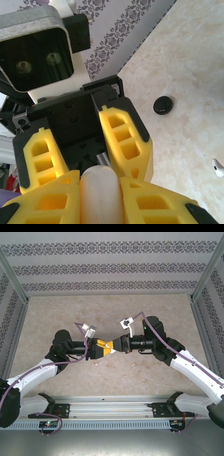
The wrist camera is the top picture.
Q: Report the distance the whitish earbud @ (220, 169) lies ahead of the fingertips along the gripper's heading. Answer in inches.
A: About 6.5 in
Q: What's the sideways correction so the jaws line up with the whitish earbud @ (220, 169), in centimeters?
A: 19.8 cm to the right
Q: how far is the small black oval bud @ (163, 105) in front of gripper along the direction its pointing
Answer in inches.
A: About 13.3 in
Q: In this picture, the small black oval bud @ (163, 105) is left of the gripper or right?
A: Right
